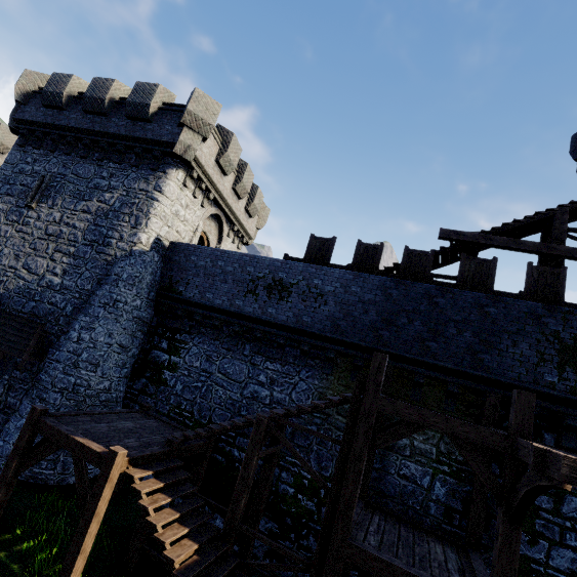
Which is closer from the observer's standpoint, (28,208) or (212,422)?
(212,422)

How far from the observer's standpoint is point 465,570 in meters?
7.64

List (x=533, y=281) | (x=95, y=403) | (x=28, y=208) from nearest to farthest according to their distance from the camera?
(x=533, y=281) → (x=95, y=403) → (x=28, y=208)

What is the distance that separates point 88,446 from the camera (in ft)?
25.9

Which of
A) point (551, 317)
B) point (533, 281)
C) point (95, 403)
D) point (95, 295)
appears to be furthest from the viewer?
point (95, 295)

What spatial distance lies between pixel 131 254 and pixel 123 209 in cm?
233

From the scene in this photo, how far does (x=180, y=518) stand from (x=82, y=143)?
650 inches

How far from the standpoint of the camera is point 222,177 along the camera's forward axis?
18.0m

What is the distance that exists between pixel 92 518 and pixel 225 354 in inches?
269

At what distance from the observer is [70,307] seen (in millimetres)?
13881

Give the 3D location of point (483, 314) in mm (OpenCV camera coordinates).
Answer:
(6162, 802, 10296)

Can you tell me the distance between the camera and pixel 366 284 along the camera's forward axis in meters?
11.9

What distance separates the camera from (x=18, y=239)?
15.3m

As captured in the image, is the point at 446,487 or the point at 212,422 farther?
the point at 212,422

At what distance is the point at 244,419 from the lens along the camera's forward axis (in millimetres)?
9521

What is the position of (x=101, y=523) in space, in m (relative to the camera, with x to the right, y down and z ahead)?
(-5.37, 6.76, 9.76)

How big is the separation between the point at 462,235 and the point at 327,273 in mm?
5299

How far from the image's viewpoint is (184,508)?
8.05 m

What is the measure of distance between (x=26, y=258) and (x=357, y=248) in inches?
581

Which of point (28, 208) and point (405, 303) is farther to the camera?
point (28, 208)

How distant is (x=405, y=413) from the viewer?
295 inches

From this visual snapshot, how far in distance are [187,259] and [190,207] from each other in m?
3.23

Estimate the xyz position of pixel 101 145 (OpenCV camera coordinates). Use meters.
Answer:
(-8.85, -6.83, 15.53)
